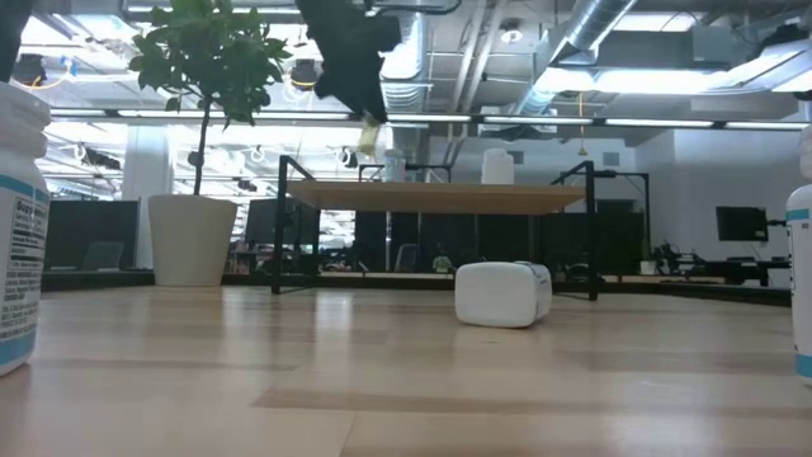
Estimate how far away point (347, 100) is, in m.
0.552
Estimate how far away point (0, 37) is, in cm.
39.4
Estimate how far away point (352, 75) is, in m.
0.501
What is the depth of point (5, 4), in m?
0.393
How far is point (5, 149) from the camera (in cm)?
41.3
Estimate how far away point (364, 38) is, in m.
0.450
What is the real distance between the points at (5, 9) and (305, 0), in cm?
28.8
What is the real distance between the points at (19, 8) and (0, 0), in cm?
2.0
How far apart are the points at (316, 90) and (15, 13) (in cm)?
31.9
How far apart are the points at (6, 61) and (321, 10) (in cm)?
32.2
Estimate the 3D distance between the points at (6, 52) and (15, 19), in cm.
3.4
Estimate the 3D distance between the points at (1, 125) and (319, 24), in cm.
33.5
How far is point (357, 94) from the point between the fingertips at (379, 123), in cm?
5.3
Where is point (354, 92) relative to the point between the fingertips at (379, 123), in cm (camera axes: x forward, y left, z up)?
-3.8, 2.9, 3.0
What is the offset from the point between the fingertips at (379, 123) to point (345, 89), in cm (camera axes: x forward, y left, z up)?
-0.4, 4.6, 4.5
